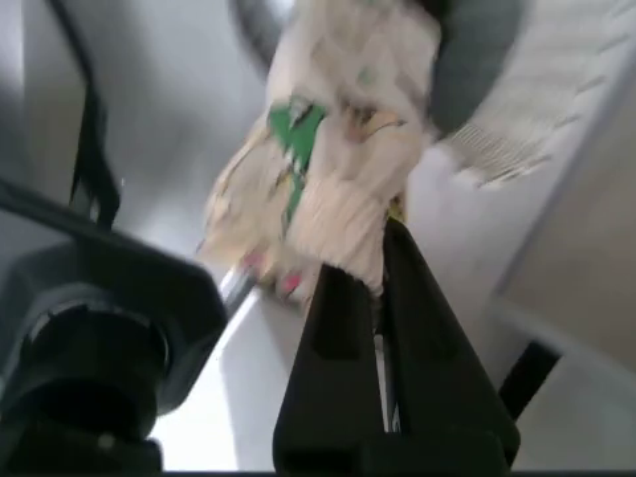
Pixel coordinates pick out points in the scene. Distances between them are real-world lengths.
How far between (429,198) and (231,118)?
442mm

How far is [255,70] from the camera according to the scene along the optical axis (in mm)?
744

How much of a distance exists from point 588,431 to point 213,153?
2.955 ft

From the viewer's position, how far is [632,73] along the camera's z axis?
0.954 metres

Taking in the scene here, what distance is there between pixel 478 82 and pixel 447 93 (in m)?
0.055

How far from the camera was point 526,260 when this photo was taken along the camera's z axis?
1.000m

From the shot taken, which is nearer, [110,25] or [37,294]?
[37,294]

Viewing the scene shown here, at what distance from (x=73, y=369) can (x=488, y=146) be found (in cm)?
44.7

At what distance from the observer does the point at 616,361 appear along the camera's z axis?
77.8 centimetres

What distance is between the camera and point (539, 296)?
3.091 ft

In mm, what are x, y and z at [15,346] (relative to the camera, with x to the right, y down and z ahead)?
(-195, 70, 280)

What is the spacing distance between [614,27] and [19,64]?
59.6cm

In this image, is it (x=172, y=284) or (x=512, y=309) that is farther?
(x=512, y=309)

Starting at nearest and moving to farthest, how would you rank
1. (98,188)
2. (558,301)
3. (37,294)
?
(37,294)
(98,188)
(558,301)

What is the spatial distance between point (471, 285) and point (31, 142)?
901mm

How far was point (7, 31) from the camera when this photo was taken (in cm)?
43.5

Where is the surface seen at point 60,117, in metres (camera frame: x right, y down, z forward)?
(-0.288, -0.136, 0.485)

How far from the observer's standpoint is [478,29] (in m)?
0.577

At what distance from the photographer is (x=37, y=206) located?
27.5cm

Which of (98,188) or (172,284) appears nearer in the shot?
(172,284)

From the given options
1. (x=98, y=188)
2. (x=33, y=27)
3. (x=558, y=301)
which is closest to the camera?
(x=33, y=27)

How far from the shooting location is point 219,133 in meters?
0.755

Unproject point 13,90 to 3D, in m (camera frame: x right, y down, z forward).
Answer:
(-0.318, -0.155, 0.453)
